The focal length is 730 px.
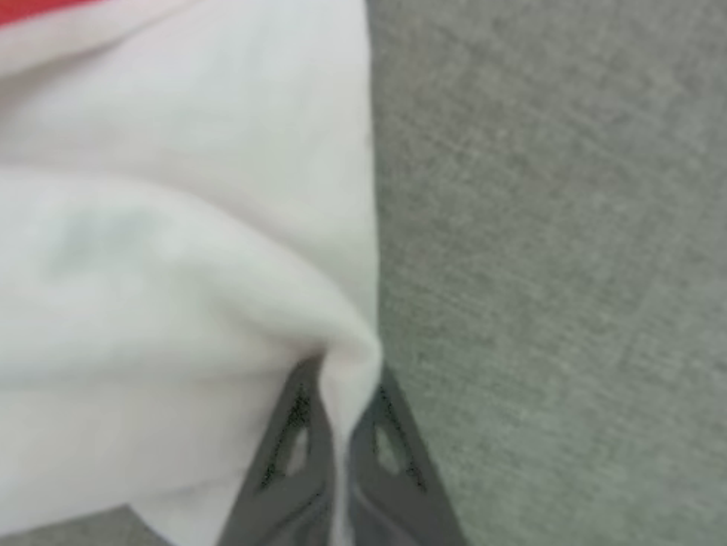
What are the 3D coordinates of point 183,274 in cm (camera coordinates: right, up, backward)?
(-2.2, 0.0, -8.8)

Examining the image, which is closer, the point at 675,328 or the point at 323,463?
the point at 323,463

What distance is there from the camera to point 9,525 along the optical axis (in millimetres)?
91

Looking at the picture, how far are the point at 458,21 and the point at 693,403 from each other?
2.67 inches

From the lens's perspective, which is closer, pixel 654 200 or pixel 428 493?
pixel 428 493

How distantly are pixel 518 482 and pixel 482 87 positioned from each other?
58 millimetres

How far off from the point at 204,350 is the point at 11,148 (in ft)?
0.114

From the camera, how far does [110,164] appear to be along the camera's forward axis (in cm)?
9.1

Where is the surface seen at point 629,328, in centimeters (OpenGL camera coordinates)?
(4.0, -0.8, -11.1)

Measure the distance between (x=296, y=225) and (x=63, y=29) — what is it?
0.121 ft

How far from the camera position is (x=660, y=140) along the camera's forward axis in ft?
0.364

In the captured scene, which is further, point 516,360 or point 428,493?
point 516,360

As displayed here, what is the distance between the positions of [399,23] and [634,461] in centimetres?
7.4

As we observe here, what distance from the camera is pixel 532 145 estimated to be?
4.20 inches

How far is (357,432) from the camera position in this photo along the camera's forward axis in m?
0.086

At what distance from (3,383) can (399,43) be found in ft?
0.225

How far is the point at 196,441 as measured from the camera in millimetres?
94

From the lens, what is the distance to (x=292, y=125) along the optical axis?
9.5 centimetres

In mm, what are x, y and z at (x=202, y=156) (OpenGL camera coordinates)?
(-21, 15, -93)

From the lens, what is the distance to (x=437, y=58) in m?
0.103

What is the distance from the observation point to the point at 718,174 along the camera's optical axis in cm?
11.3
